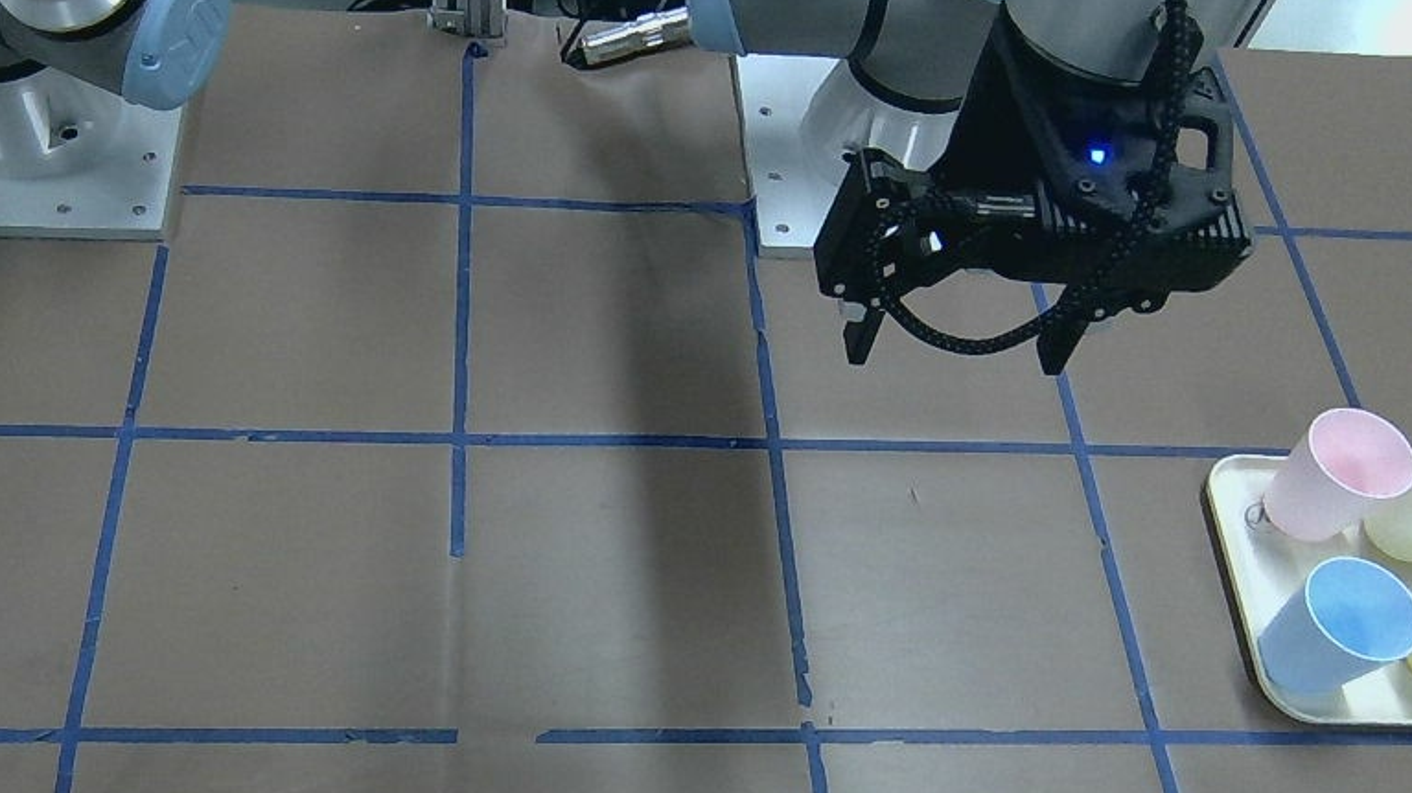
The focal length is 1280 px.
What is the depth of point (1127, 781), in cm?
85.9
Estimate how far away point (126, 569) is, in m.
0.902
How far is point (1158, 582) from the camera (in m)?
0.939
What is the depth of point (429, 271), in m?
1.043
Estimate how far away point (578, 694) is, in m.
0.868
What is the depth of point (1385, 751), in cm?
87.3
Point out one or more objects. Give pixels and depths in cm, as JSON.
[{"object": "pink plastic cup", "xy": [1346, 460], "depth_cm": 94.3}]
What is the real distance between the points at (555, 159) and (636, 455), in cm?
31.1
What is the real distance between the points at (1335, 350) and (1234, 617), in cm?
29.2
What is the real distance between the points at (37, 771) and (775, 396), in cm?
59.6
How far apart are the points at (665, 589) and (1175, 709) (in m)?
0.360
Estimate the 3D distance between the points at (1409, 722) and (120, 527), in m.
0.911
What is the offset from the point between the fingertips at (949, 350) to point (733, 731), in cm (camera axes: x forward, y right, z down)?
26.0, -6.5, 21.6
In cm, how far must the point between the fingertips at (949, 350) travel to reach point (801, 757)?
34.8
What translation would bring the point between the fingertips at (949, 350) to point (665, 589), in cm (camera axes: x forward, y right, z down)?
30.9, -10.7, 12.3
